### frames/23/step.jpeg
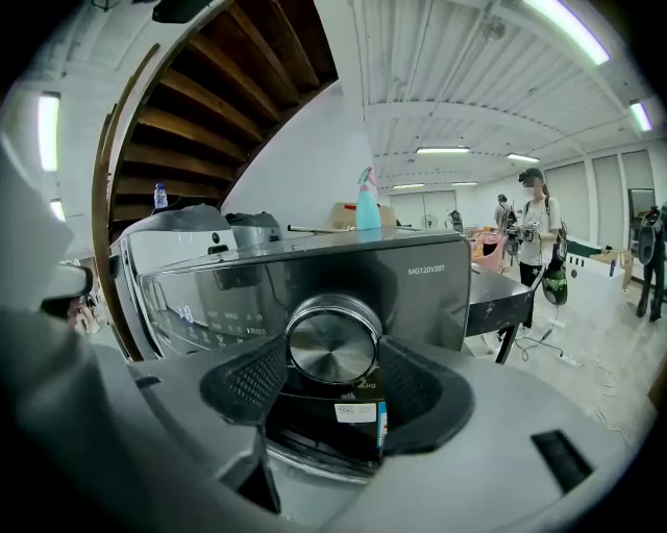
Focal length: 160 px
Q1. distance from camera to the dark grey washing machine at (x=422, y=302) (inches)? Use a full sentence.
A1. The estimated depth of the dark grey washing machine at (x=422, y=302) from the camera is 3.9 inches.

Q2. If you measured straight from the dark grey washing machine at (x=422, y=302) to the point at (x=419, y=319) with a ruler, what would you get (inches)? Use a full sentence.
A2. The actual distance between the dark grey washing machine at (x=422, y=302) and the point at (x=419, y=319) is close to 0.6 inches.

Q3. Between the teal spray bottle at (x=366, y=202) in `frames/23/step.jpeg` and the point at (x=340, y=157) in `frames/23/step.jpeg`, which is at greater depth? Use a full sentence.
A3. Between the teal spray bottle at (x=366, y=202) in `frames/23/step.jpeg` and the point at (x=340, y=157) in `frames/23/step.jpeg`, the greater distance from the camera belongs to the point at (x=340, y=157) in `frames/23/step.jpeg`.

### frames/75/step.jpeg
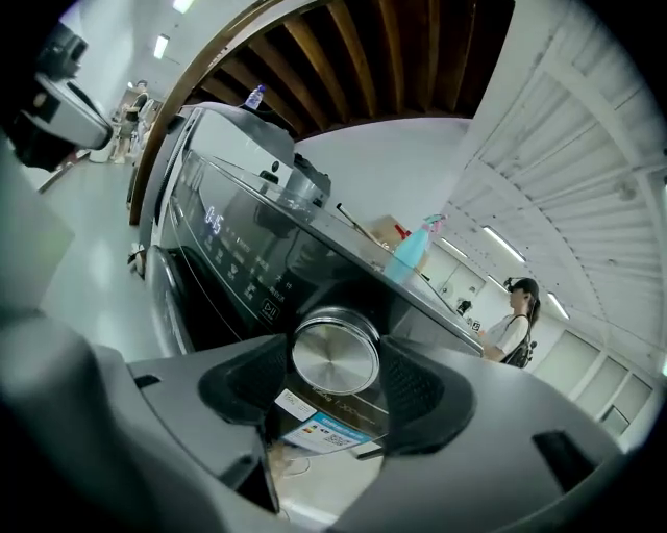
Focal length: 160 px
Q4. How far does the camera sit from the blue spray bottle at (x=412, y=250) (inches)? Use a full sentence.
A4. The distance between the camera and the blue spray bottle at (x=412, y=250) comes out to 18.3 inches.

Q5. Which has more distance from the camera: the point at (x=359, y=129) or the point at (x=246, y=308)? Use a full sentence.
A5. Between the point at (x=359, y=129) and the point at (x=246, y=308), the one that lies farther from the camera is the point at (x=359, y=129).

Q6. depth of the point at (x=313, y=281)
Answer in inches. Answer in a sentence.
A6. The distance between the camera and the point at (x=313, y=281) comes out to 4.4 inches.

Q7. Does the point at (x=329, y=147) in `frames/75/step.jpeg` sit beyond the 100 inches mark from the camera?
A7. nope

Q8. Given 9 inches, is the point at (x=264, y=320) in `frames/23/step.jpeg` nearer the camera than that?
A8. yep

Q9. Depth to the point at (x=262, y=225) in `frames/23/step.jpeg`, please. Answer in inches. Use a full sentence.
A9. The distance between the lens and the point at (x=262, y=225) in `frames/23/step.jpeg` is 46.6 inches.

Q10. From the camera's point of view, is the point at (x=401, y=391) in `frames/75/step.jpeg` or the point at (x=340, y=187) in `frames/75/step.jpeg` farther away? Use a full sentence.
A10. As for the point at (x=340, y=187) in `frames/75/step.jpeg` and the point at (x=401, y=391) in `frames/75/step.jpeg`, the farther away is the point at (x=340, y=187) in `frames/75/step.jpeg`.

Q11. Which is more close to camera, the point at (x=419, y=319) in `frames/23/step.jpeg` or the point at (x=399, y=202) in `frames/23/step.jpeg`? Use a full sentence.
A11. The point at (x=419, y=319) in `frames/23/step.jpeg` and the point at (x=399, y=202) in `frames/23/step.jpeg` differ in depth, and the closer of them is the point at (x=419, y=319) in `frames/23/step.jpeg`.

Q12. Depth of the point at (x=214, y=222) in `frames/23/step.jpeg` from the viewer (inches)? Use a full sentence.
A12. The point at (x=214, y=222) in `frames/23/step.jpeg` is at a depth of 25.3 inches.

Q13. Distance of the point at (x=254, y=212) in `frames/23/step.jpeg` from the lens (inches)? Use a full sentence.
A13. The estimated depth of the point at (x=254, y=212) in `frames/23/step.jpeg` from the camera is 63.8 inches.

